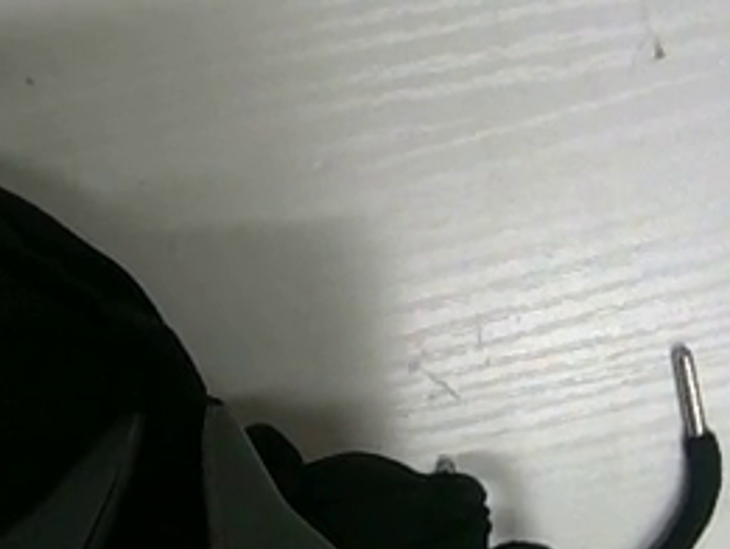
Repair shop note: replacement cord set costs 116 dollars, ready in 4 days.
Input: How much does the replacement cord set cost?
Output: 116 dollars
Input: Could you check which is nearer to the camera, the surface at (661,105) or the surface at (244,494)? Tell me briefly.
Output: The surface at (244,494), by the look of it.
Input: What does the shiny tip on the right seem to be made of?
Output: It seems to be made of metal.
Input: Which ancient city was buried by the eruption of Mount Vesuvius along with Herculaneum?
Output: Pompeii
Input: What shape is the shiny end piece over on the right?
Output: It is a thin, straight rod with a rounded end.
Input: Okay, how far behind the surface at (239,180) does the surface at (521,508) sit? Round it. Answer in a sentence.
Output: That's about 0.03 m.
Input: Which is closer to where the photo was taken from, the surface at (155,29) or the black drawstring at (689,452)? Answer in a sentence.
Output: The surface at (155,29) is the nearer one.
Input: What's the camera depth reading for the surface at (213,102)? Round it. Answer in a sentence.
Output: It's roughly 0.18 m from the lens.
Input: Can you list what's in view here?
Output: Pale grained surface, black cord with a shiny tip, bunched black material, dark and grey shapes at lower left
